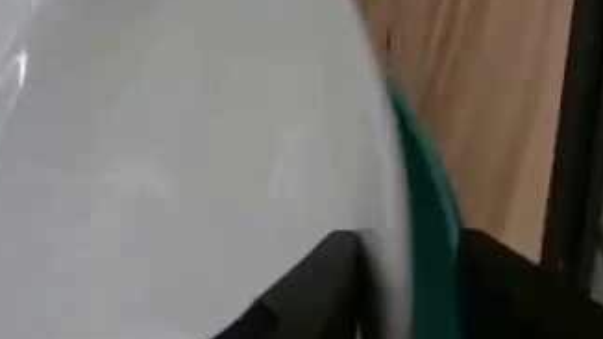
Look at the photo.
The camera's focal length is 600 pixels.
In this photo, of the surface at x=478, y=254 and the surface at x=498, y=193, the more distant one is the surface at x=498, y=193.
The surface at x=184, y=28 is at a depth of 153 millimetres.
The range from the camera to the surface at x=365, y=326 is 100 millimetres.
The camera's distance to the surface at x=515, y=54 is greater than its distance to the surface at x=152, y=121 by 51 millimetres.
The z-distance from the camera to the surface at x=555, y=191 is 218 millimetres.
